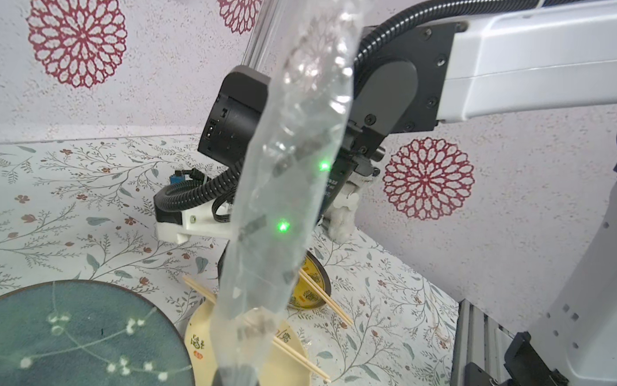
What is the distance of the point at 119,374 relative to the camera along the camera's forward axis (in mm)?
230

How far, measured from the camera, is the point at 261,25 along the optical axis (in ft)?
2.691

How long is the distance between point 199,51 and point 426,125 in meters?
0.637

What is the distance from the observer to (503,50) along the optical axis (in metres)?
0.209

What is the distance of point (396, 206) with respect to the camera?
76.8 centimetres

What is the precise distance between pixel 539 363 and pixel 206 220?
16.00 inches

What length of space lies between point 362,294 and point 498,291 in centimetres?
33.2

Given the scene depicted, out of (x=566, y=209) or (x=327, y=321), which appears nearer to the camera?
(x=327, y=321)

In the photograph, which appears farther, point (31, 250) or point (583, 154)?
point (583, 154)

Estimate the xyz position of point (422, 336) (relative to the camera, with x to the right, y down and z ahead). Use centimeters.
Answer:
(18.2, 22.8, 54.1)

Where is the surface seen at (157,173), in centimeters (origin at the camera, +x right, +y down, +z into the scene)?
(-28.9, -3.5, 52.1)

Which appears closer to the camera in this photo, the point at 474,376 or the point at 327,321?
the point at 327,321

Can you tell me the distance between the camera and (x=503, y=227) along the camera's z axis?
692mm

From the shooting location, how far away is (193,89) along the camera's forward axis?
72.4 cm

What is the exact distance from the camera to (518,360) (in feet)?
1.361

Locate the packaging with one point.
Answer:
(290,170)

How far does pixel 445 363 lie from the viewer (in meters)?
0.518

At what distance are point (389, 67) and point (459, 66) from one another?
0.130 feet
